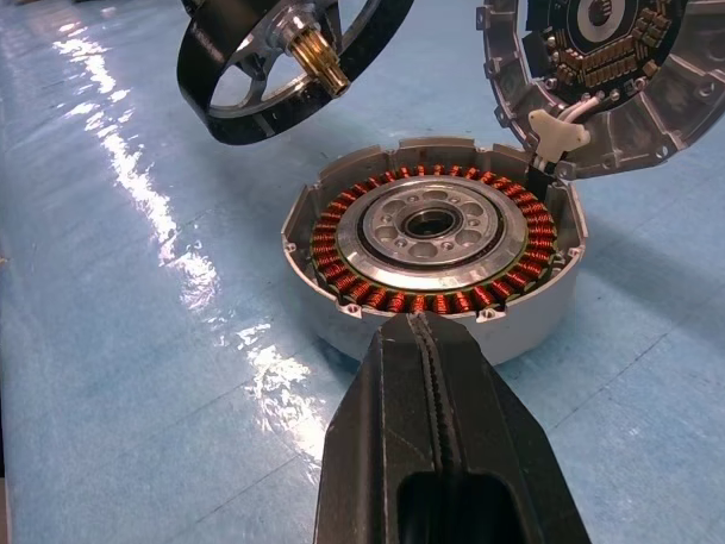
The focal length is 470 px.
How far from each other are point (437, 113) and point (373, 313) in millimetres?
189

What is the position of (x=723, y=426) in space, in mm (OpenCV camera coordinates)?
(98, 42, 127)

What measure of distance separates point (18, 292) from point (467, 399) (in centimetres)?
22.6

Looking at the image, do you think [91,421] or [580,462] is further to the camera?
[91,421]

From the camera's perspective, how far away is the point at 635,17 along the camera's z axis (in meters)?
0.127

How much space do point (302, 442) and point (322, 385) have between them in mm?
20

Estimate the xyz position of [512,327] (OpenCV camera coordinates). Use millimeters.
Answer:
(40, 15, 127)

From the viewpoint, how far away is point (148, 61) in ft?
1.384

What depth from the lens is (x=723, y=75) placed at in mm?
108

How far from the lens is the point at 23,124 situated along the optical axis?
0.362m

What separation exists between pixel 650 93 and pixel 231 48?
0.385ft

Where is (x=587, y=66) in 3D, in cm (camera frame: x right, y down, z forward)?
(6.9, -6.4, 14.5)

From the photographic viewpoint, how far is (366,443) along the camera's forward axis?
6.3cm

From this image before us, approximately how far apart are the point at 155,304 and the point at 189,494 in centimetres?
8.6

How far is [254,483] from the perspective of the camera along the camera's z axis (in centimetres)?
13.3

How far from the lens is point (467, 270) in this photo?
141mm

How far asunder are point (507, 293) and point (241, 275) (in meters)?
0.113

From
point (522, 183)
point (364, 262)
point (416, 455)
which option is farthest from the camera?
point (522, 183)

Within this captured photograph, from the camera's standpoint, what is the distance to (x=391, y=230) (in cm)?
16.1

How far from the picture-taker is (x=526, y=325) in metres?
0.129

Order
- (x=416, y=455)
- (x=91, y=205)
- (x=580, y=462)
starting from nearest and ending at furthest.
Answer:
(x=416, y=455) → (x=580, y=462) → (x=91, y=205)

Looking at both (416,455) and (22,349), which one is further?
(22,349)

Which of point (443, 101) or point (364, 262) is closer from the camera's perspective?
point (364, 262)
